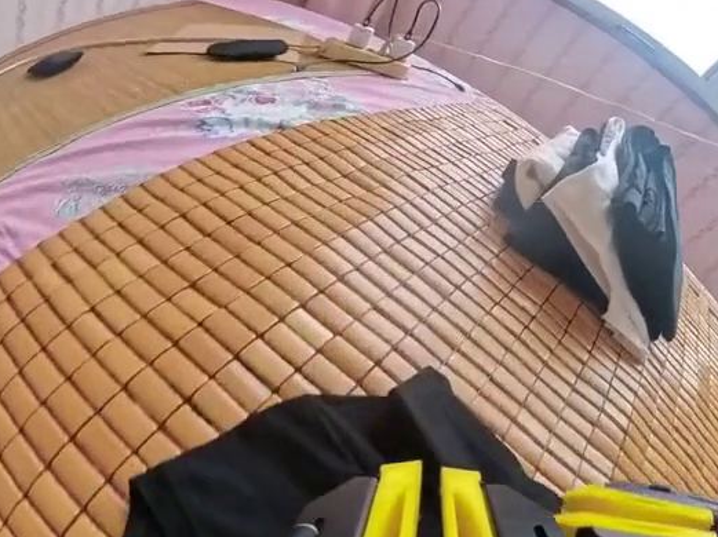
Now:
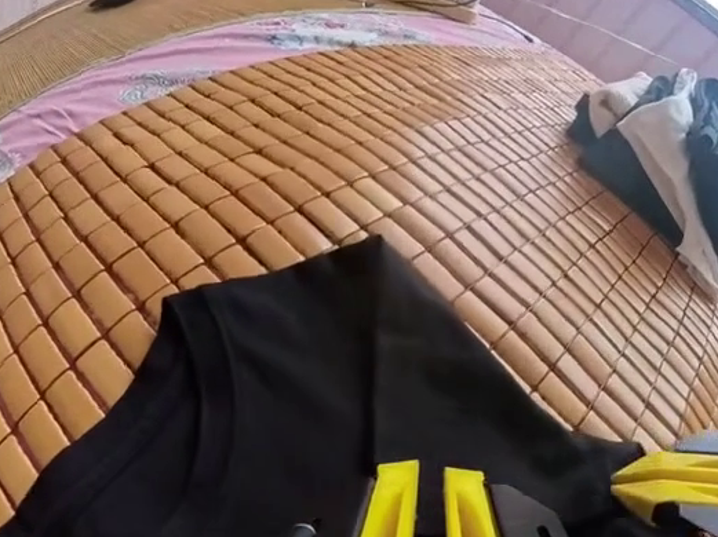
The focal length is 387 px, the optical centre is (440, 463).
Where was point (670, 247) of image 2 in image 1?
[596, 315]
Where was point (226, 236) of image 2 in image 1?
[174, 396]
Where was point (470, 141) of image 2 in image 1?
[397, 238]
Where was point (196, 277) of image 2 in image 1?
[154, 447]
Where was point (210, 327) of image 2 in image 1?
[174, 507]
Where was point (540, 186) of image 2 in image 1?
[467, 278]
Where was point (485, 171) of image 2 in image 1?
[412, 273]
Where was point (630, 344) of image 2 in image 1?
[555, 436]
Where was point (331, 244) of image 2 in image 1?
[271, 394]
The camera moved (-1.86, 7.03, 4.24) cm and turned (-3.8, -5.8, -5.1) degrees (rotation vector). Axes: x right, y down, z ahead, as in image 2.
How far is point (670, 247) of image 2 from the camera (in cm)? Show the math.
In image 1: (596, 315)
Lens distortion: too large to triangulate
Depth ~ 42.2 cm
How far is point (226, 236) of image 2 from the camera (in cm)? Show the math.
In image 1: (174, 396)
Lens distortion: too large to triangulate
Depth ~ 20.5 cm
